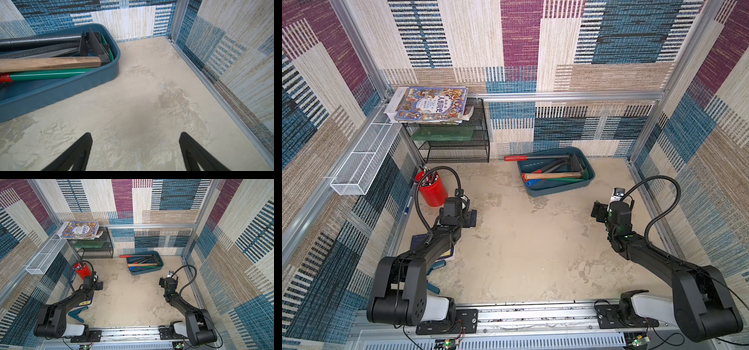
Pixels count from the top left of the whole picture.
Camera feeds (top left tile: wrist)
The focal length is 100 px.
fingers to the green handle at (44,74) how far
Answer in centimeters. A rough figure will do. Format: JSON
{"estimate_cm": 27}
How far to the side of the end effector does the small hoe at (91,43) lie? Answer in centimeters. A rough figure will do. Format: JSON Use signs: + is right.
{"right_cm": -15}
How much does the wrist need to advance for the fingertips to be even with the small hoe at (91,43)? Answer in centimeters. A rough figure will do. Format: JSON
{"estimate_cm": 29}
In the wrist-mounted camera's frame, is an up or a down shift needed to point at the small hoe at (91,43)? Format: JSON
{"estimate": "up"}
